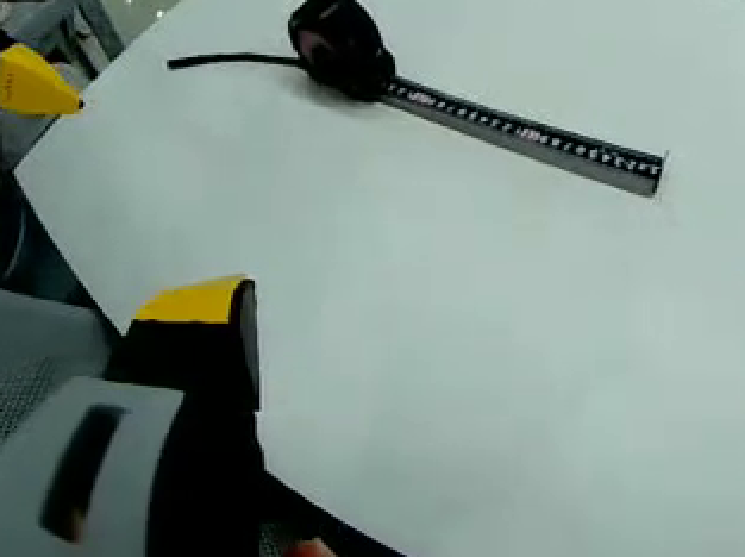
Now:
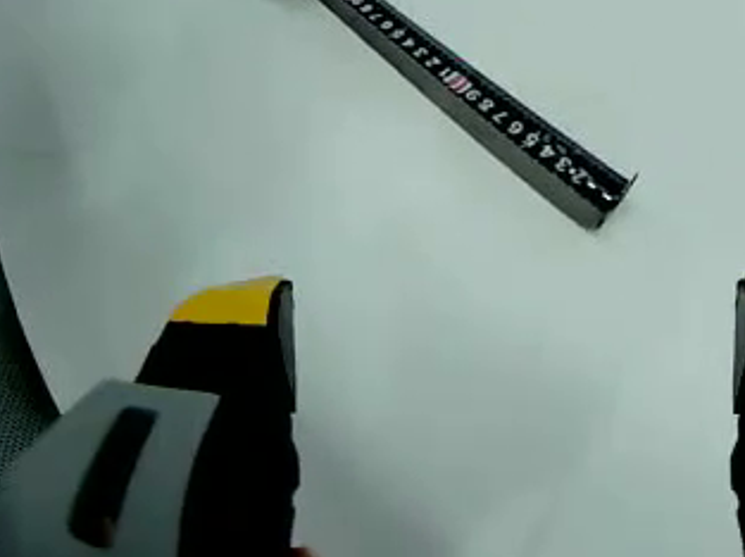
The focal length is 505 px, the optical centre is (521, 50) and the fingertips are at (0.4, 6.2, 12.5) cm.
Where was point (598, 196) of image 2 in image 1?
[649, 172]
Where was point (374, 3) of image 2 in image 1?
[445, 100]
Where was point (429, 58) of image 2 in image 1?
[503, 125]
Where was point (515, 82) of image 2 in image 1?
[566, 122]
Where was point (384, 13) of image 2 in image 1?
[455, 104]
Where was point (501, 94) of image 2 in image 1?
[561, 132]
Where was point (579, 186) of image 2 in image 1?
[636, 171]
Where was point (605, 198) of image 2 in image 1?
[653, 172]
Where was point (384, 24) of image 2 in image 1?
[460, 112]
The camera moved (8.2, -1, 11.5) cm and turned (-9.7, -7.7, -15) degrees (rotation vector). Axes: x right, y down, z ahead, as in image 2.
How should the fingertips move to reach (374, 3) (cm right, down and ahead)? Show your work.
Same point in image 1: (445, 100)
Lens distortion: small
With the camera's turn undone = (445, 100) rotated by (9.7, 7.7, 15) degrees = (514, 3)
Parallax in x = 514 − 374 = 140 px
Pixels from centre = 514 − 521 = -7 px
Depth = (focal length × move right − pixels from centre × move ahead) ÷ parallax = (505 × 8.2 − (-7) × 11.5) ÷ 140 = (4141 − (-80.5)) ÷ 140 = 4221.5 ÷ 140 = 30.2 cm
Right of the camera ≈ -9.0 cm
Down from the camera ≈ -2.9 cm
From the fingertips = (right, down, depth) − fingertips = (-9.0, -2.9, 30.2) − (0.4, 6.2, 12.5) = (-9.4, -9.1, 17.7) cm
Between the fingers? no
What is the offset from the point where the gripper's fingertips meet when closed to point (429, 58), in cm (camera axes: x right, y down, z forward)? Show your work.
Same point in image 1: (503, 125)
Lens distortion: small
With the camera's turn undone = (503, 125) rotated by (9.7, 7.7, 15) degrees = (563, 42)
Parallax in x = 563 − 429 = 134 px
Pixels from centre = 563 − 521 = 42 px
Depth = (focal length × move right − pixels from centre × move ahead) ÷ parallax = (505 × 8.2 − 42 × 11.5) ÷ 134 = (4141 − 483) ÷ 134 = 3658 ÷ 134 = 27.3 cm
Right of the camera = (x − centre x) × depth ÷ focal length = (429 − 521) × 27.3 ÷ 505 = -5.0 cm
Down from the camera = (y − centre y) × depth ÷ focal length = (58 − 50) × 27.3 ÷ 505 = 0.4 cm
From the fingertips = (right, down, depth) − fingertips = (-5.0, 0.4, 27.3) − (0.4, 6.2, 12.5) = (-5.4, -5.8, 14.8) cm
Between the fingers? no
